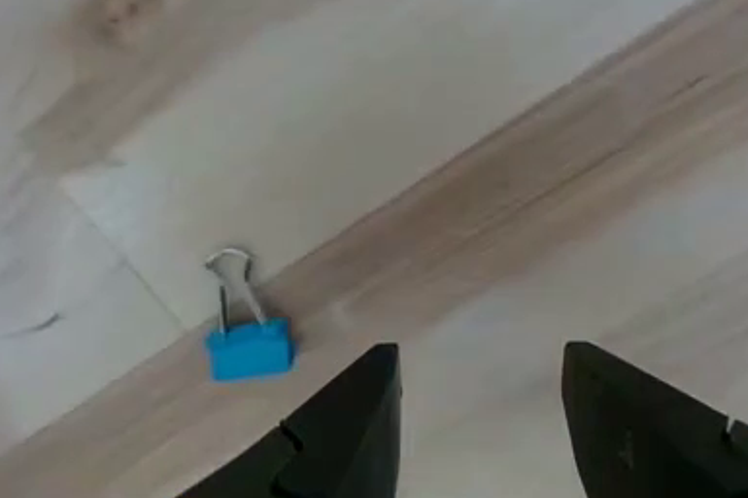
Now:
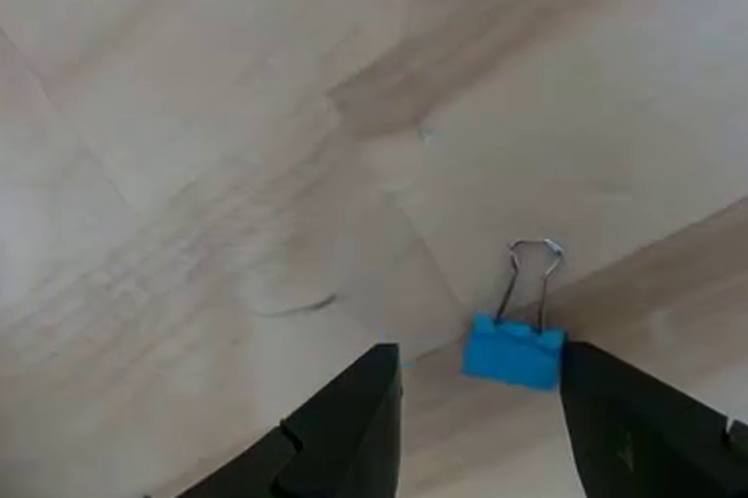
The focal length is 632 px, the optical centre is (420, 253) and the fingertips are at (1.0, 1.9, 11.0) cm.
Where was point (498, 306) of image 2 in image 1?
[221, 314]
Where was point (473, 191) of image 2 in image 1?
[164, 214]
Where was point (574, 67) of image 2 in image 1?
[228, 101]
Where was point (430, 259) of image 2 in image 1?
[137, 275]
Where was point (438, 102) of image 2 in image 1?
[117, 140]
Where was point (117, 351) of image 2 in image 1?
out of view
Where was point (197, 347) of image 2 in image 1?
out of view
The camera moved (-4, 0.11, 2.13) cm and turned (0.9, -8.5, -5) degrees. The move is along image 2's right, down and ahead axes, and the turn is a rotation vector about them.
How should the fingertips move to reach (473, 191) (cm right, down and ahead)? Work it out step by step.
In image 1: (164, 214)
Lens distortion: small
Corrected for the turn = (164, 214) rotated by (-0.9, 8.5, 5) degrees = (271, 208)
Disparity in x = 271 − 473 = -202 px
Pixels from centre = 271 − 420 = -149 px
Depth = (focal length × move right − pixels from centre × move ahead) / disparity = (632 × (-4) − (-149) × 2.13) / (-202) = (-2528 − (-317.37)) / (-202) = -2210.63 / (-202) = 10.9 cm
Right of the camera = (x − centre x) × depth / focal length = (473 − 420) × 10.9 / 632 = 0.9 cm
Down from the camera = (y − centre y) × depth / focal length = (191 − 253) × 10.9 / 632 = -1.1 cm
From the fingertips = (right, down, depth) − fingertips = (0.9, -1.1, 10.9) − (1.0, 1.9, 11.0) = (-0.1, -3.0, -0.1) cm
If I closed now, would that point be between the fingertips? no
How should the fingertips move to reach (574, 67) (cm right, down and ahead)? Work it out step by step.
In image 1: (228, 101)
Lens distortion: small
Corrected for the turn = (228, 101) rotated by (-0.9, 8.5, 5) degrees = (340, 104)
Disparity in x = 340 − 574 = -234 px
Pixels from centre = 340 − 420 = -80 px
Depth = (focal length × move right − pixels from centre × move ahead) / disparity = (632 × (-4) − (-80) × 2.13) / (-234) = (-2528 − (-170.4)) / (-234) = -2357.6 / (-234) = 10.1 cm
Right of the camera = (x − centre x) × depth / focal length = (574 − 420) × 10.1 / 632 = 2.5 cm
Down from the camera = (y − centre y) × depth / focal length = (67 − 253) × 10.1 / 632 = -3.0 cm
From the fingertips = (right, down, depth) − fingertips = (2.5, -3.0, 10.1) − (1.0, 1.9, 11.0) = (1.5, -4.9, -0.9) cm
If I closed now, would that point be between the fingertips? no
